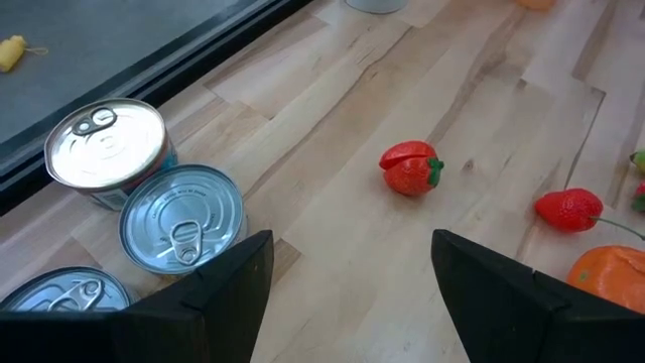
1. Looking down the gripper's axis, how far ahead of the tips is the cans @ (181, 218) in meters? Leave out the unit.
0.113
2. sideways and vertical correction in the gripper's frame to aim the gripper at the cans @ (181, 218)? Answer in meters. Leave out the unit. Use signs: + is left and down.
(0.113, 0.046)
